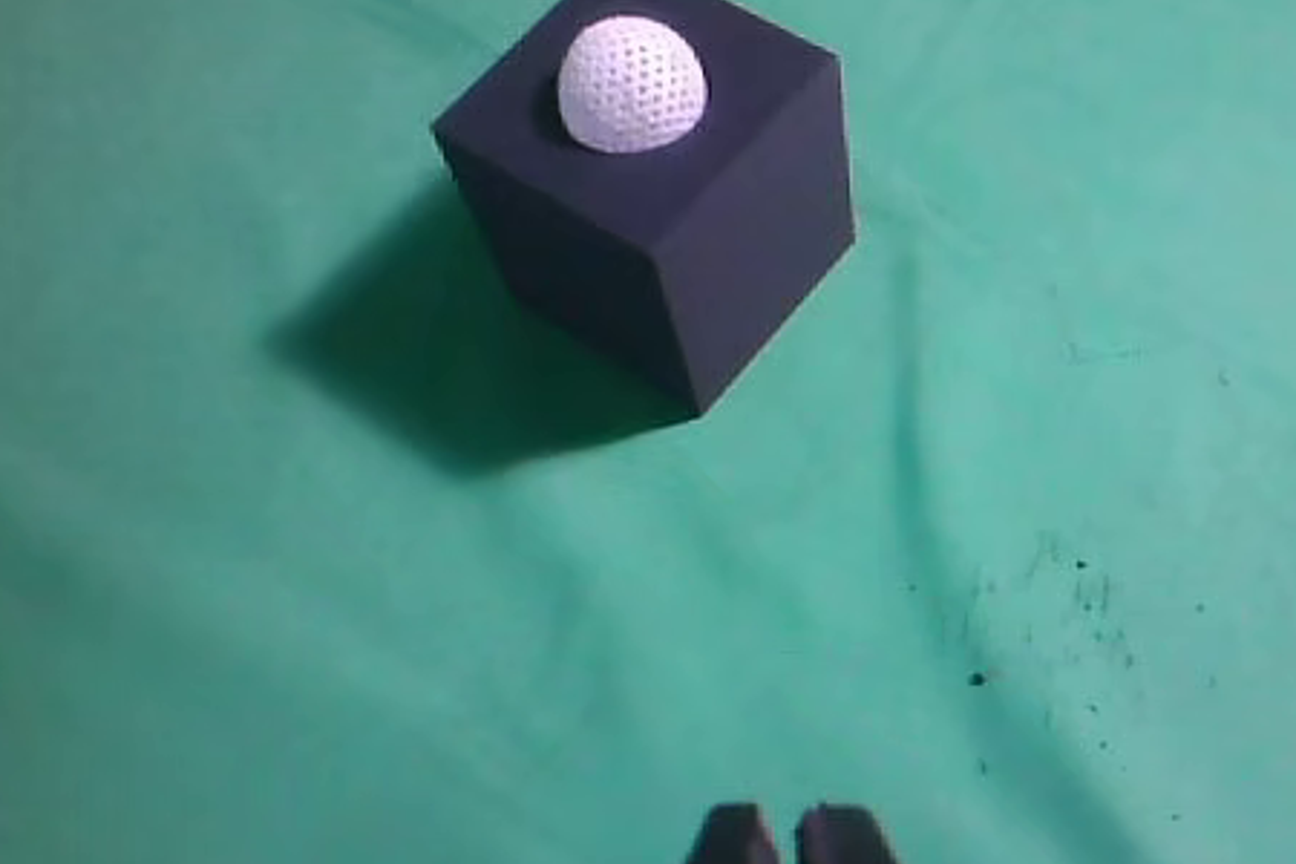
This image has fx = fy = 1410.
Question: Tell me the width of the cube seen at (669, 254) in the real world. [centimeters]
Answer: Maybe 11.2 cm.

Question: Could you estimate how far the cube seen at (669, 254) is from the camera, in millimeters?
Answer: 364 mm, roughly.

